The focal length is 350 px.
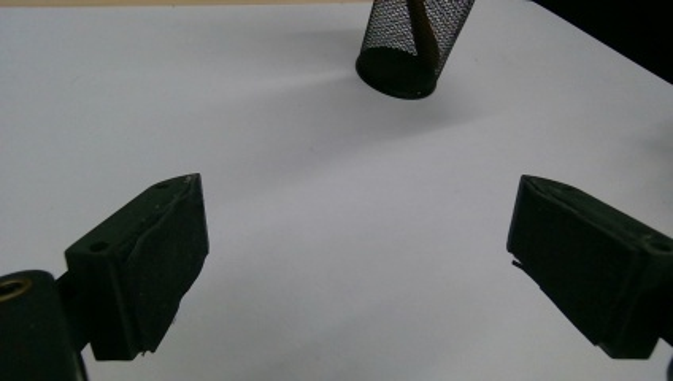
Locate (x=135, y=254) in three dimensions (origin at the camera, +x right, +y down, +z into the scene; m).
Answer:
(-0.037, 0.012, 0.064)

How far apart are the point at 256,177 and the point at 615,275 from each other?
195mm

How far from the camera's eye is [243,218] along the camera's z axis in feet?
0.673

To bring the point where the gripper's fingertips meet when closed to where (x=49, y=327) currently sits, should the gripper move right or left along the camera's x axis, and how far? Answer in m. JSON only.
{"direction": "left", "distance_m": 0.053}

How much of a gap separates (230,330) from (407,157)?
177 mm

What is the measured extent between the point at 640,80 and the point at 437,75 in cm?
36.4

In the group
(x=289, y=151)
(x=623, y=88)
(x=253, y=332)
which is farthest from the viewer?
(x=623, y=88)

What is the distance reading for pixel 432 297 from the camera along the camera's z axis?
19.8 cm

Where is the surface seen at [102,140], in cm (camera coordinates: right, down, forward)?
(-15.0, -3.2, 21.9)

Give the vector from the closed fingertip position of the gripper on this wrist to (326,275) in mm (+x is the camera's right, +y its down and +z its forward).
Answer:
(-16, 45, 81)

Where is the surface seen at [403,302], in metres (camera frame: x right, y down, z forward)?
(0.038, 0.062, 0.192)

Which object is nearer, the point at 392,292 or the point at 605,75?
the point at 392,292

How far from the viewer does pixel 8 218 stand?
17.5 cm

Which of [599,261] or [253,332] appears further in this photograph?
[253,332]

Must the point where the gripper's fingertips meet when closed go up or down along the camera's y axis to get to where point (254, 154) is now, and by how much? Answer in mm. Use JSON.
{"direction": "up", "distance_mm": 27}

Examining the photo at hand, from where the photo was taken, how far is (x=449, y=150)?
28.8cm

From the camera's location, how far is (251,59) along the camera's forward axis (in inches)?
12.28

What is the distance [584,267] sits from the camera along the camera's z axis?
0.072 metres

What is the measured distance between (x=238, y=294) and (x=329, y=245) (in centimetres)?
5.8

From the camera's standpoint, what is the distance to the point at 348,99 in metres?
0.304

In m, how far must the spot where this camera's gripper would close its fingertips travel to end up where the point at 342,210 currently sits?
0.113

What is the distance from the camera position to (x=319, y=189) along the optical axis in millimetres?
231

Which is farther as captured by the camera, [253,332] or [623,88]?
[623,88]

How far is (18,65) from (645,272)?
1.159 ft

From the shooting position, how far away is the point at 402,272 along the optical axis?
0.671 feet

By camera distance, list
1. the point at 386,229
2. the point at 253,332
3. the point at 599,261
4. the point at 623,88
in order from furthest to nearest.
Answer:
the point at 623,88, the point at 386,229, the point at 253,332, the point at 599,261

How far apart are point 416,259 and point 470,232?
51 millimetres
